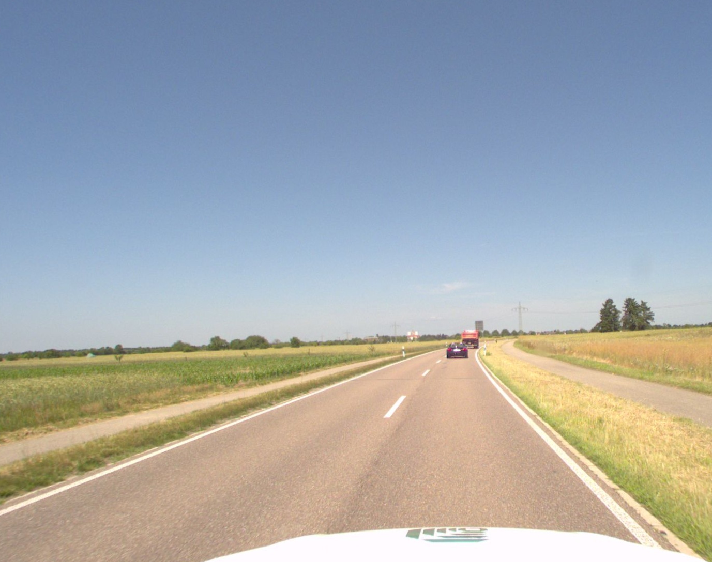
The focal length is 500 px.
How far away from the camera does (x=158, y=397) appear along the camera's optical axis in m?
21.1

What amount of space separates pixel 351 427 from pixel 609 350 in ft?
86.0

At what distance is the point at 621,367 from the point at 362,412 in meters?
18.3

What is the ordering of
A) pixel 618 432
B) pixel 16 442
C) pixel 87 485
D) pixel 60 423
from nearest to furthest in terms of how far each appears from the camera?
pixel 87 485, pixel 618 432, pixel 16 442, pixel 60 423

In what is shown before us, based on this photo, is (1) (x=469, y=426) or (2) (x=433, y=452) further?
(1) (x=469, y=426)

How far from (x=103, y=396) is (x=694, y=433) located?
17555 millimetres

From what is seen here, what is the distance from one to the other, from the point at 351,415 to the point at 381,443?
3063 millimetres

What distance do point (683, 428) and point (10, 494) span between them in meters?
9.36

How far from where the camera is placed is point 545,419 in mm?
8924

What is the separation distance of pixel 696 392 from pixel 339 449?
41.5ft

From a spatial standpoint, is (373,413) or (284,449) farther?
(373,413)

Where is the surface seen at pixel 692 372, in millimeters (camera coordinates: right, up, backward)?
(12828, -3349, -17016)

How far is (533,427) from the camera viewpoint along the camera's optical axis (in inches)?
317

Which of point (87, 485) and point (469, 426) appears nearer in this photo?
point (87, 485)

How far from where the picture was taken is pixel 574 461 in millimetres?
5666

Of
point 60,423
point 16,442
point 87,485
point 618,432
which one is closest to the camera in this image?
point 87,485

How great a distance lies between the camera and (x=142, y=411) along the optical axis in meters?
17.8

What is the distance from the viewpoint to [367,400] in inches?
504

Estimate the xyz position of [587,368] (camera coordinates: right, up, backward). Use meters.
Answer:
(13.49, -4.91, -27.05)

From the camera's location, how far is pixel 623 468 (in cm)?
507

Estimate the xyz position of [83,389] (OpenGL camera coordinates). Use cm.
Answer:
(-955, -394, -1963)

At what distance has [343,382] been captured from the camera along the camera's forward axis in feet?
62.0

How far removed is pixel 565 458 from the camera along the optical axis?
5.84 meters
